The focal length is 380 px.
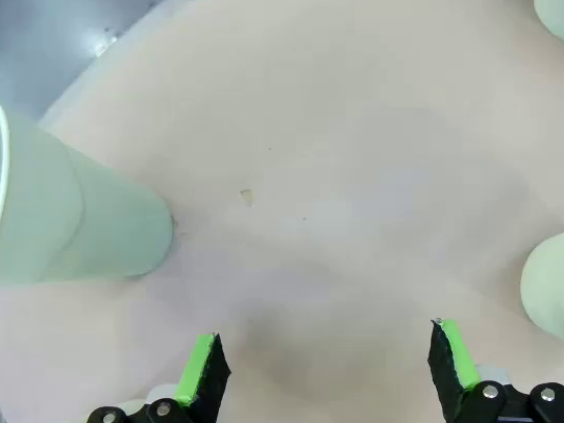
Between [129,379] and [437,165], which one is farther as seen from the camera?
[129,379]

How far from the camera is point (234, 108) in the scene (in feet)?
0.903

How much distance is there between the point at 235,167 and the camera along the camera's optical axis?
0.876 feet

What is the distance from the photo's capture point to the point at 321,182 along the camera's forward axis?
0.824ft

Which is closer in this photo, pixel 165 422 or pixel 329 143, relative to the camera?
pixel 165 422

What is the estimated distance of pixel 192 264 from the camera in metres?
0.263

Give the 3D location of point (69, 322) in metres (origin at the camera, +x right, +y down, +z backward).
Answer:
(-0.185, 0.094, -0.281)

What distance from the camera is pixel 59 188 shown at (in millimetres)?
151

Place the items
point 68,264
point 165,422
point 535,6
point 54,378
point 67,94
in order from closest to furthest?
point 165,422 → point 68,264 → point 535,6 → point 54,378 → point 67,94

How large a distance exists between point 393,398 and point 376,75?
0.733 feet

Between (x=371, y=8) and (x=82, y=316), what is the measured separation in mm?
343

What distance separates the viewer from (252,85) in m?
0.275

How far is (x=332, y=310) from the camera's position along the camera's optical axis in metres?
0.236

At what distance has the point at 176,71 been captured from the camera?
0.294 metres

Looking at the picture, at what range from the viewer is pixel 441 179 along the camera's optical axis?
0.766 ft

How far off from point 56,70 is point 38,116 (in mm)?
53

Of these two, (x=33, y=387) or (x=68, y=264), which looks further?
(x=33, y=387)

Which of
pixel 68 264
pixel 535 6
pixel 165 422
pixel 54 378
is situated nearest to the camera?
pixel 165 422

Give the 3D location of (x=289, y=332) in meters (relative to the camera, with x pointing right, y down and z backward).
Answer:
(0.004, 0.080, -0.240)

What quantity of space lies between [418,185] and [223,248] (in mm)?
139

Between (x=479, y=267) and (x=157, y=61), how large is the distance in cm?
30.0

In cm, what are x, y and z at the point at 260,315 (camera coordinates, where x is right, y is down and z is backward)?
(-1.5, 6.9, -24.6)

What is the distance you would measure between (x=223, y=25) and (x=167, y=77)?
6.5 centimetres
